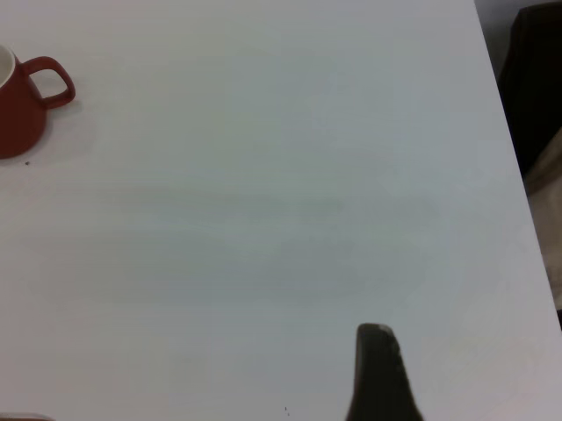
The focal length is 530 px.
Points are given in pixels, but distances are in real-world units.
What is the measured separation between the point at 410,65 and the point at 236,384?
1.376 ft

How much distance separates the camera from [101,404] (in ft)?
1.424

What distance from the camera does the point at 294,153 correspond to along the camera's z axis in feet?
1.858

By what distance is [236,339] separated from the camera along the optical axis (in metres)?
0.465

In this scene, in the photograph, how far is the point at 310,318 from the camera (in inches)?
18.78

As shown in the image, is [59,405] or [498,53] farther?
[498,53]

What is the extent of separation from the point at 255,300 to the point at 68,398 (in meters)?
0.172

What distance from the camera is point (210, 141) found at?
1.865 ft

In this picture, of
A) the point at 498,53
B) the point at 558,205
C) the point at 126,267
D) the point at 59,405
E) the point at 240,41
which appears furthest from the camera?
the point at 498,53

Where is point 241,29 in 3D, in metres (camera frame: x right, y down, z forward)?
(-0.042, -0.227, 0.655)

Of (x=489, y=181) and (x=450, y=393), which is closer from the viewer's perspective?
(x=450, y=393)

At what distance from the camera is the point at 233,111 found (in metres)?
0.591

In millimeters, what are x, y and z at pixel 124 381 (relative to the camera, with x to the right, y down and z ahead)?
(-125, 138, 443)

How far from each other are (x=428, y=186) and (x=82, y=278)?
0.350 meters

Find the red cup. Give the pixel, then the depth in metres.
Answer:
[18,115], 0.503 metres

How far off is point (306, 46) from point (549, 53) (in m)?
0.508

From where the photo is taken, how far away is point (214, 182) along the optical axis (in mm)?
544

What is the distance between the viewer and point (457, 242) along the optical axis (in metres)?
0.523
